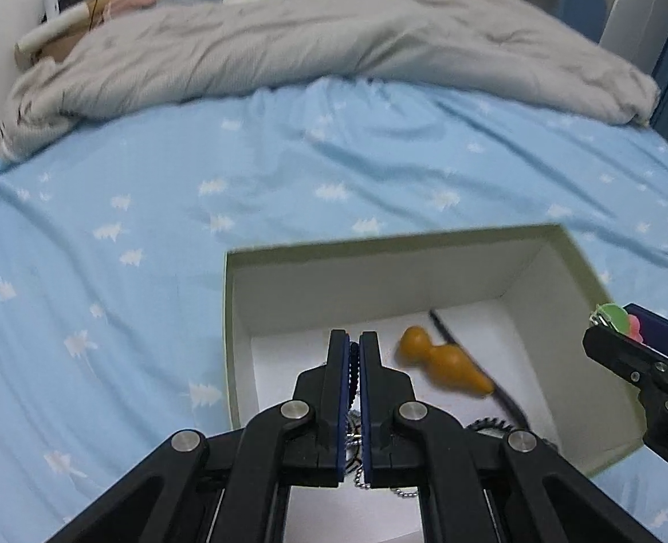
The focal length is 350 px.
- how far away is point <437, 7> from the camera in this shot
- Around 86.1 centimetres
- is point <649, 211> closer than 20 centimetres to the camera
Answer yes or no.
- No
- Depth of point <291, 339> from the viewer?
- Around 27.5 centimetres
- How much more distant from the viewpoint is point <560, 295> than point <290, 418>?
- Around 16.1 centimetres
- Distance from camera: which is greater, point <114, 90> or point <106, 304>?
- Point <114, 90>
